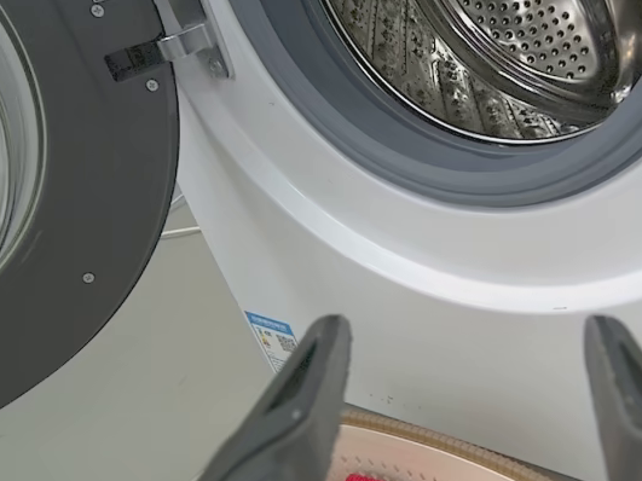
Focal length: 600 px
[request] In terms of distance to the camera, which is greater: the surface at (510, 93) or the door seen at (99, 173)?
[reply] The farther one is the surface at (510, 93).
